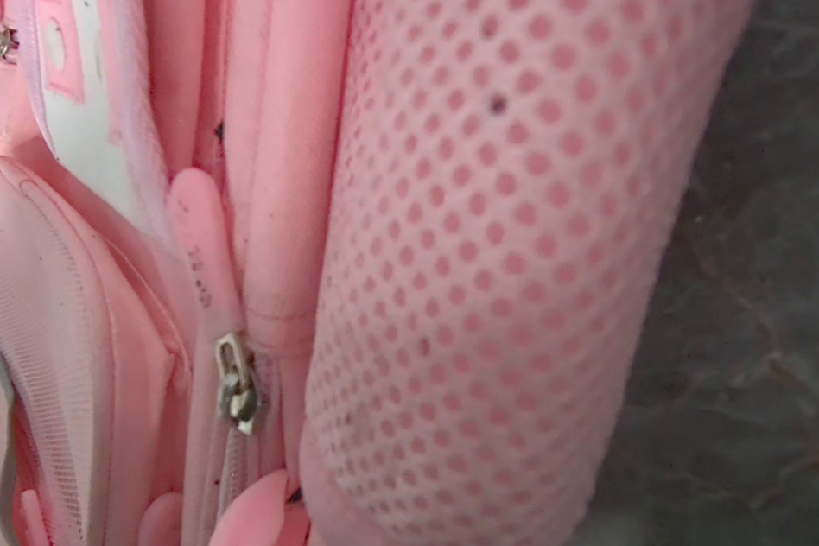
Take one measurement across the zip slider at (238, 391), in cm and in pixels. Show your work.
Physical size ≈ 1.8 cm
Opposite edges: (235, 331), (241, 433)
Size in pixels = √((241 − 235)² + (433 − 331)²) = 102 px
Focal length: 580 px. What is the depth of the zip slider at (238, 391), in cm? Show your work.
Distance from the camera = focal length × physical size / size in pixels = 580 × 1.8 / 102 = 10.2 cm
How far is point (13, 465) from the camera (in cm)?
19.8
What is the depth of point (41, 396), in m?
0.175
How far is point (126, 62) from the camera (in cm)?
10.1
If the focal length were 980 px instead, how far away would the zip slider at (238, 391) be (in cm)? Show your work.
Distance from the camera = focal length × physical size / size in pixels = 980 × 1.8 / 102 = 17.3 cm
